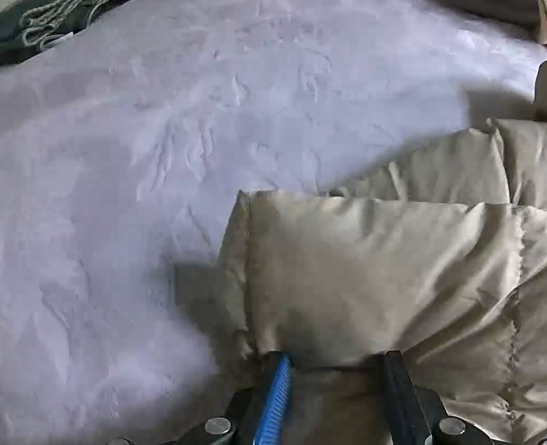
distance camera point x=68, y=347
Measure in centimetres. 11.9 cm
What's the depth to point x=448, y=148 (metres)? 0.143 m
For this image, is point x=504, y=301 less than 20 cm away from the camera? Yes
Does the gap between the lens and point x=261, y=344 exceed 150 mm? No
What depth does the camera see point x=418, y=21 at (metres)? 0.286 m
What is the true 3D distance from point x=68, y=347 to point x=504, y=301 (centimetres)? 17.1 cm
